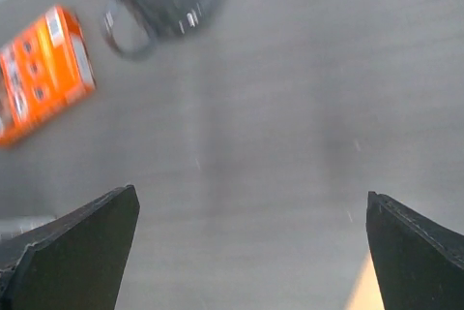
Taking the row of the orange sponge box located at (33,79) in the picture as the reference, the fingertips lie below it.
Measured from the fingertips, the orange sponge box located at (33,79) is 44 cm away.
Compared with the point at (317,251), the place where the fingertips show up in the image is higher.
